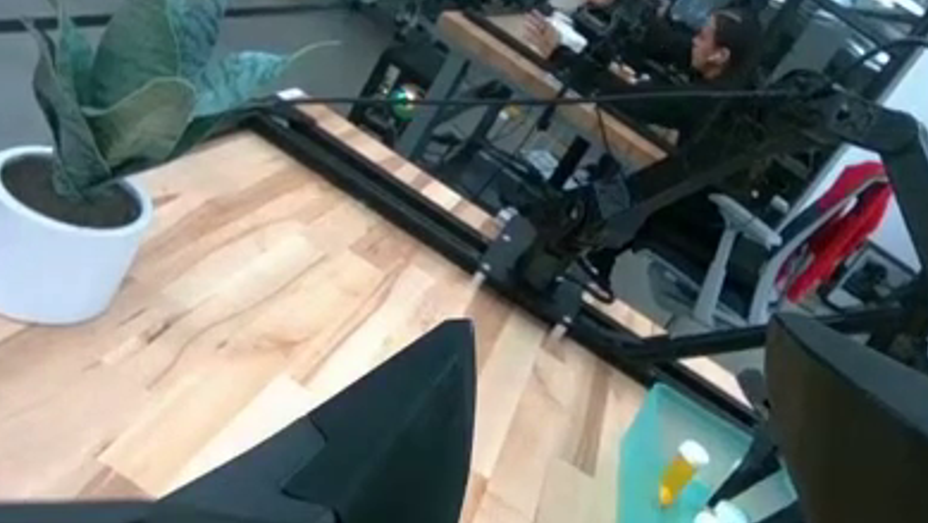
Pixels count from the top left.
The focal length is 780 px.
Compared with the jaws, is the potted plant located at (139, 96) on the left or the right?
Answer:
left
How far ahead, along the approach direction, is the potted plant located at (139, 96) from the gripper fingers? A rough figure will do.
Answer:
0.31 meters
